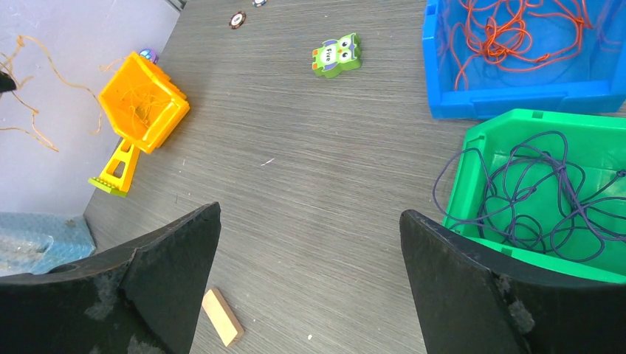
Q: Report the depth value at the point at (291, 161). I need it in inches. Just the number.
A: 17.8
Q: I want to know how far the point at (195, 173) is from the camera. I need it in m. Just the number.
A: 0.539
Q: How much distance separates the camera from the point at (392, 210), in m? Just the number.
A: 0.362
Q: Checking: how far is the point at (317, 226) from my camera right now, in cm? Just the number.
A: 40.0
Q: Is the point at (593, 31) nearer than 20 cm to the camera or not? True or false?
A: False
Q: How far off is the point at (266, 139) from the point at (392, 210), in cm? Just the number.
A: 22.6
